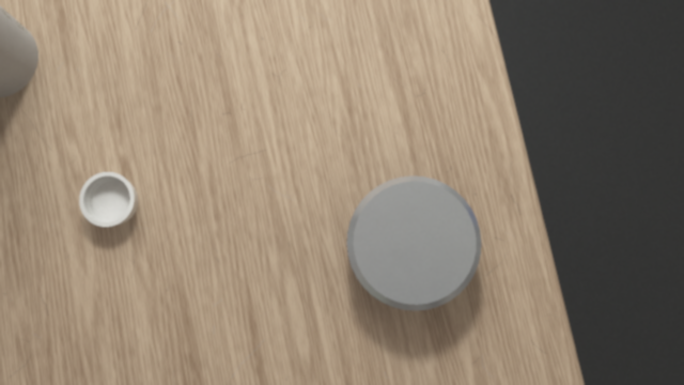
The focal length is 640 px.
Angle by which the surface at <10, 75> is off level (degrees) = 87
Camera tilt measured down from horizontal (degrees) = 84
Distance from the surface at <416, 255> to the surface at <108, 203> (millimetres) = 211
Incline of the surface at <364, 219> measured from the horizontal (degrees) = 1
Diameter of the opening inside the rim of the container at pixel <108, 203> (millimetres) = 31
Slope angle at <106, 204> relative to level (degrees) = 0
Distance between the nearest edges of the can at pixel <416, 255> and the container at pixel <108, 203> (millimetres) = 143
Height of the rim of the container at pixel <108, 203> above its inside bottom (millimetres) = 11
